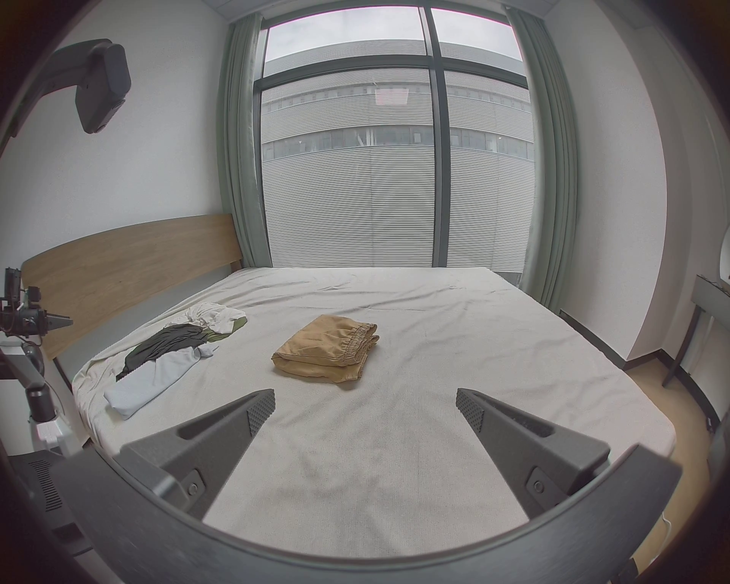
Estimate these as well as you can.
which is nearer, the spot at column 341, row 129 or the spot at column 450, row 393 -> spot at column 450, row 393
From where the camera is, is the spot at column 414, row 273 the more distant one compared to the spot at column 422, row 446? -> yep
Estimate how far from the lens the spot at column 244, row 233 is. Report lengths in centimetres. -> 138.8
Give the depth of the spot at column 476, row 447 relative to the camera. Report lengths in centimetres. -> 25.6
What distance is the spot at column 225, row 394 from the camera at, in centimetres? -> 38.3
